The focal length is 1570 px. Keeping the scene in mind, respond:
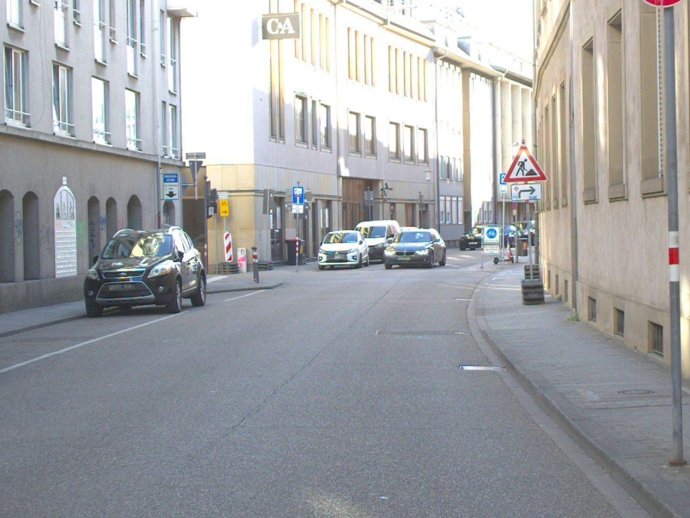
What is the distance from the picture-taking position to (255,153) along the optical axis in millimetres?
59113

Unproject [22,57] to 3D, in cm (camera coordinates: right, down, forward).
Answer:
(-648, -403, 3160)

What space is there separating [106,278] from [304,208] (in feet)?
90.4

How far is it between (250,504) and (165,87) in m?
35.2

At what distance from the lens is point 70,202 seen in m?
33.9

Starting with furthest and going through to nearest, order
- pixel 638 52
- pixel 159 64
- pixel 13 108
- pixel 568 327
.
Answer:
1. pixel 159 64
2. pixel 13 108
3. pixel 568 327
4. pixel 638 52

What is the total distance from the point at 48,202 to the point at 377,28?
156ft

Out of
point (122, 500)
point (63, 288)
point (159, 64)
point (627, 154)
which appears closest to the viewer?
point (122, 500)

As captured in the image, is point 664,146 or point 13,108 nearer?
point 664,146

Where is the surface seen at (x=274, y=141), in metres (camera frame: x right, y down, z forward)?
(-2.68, -4.45, 59.87)

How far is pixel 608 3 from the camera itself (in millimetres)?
20939

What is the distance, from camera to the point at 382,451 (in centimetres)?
1117

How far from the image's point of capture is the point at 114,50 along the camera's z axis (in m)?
38.2

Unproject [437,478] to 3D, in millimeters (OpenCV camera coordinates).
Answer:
(580, 1366, 9860)

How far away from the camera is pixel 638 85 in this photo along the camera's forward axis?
19.7m

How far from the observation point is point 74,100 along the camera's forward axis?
34668 mm

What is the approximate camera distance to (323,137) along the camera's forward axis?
6805 centimetres

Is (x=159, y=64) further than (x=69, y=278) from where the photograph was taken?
Yes

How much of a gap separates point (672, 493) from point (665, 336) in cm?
819

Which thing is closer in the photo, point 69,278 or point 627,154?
point 627,154

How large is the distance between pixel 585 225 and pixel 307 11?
1569 inches

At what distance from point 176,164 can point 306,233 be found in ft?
69.8

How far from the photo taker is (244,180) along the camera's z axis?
59.2m
